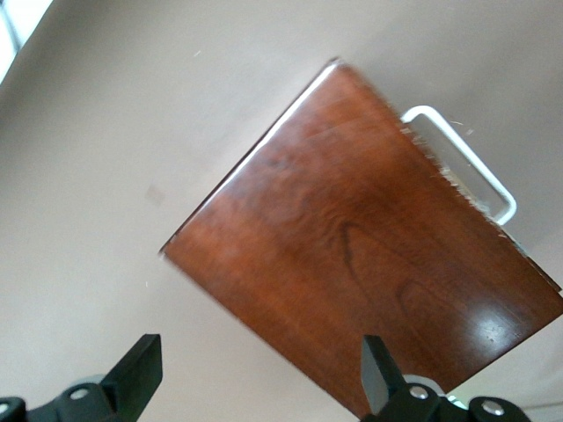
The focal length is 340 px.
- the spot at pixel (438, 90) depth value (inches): 19
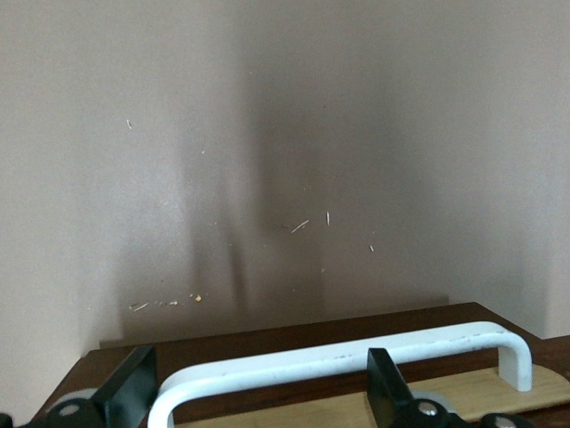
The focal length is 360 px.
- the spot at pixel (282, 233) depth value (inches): 11
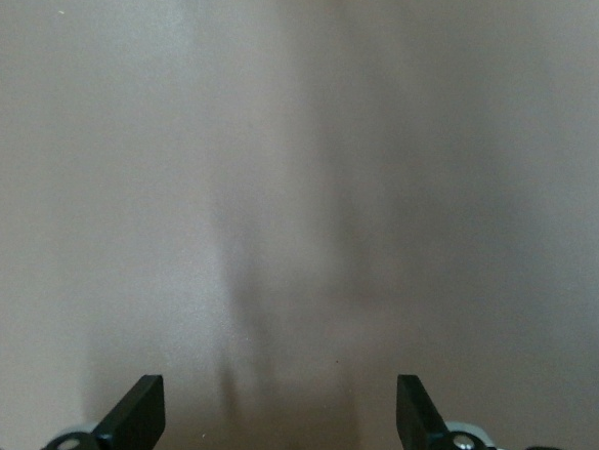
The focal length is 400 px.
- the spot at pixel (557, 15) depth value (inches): 11
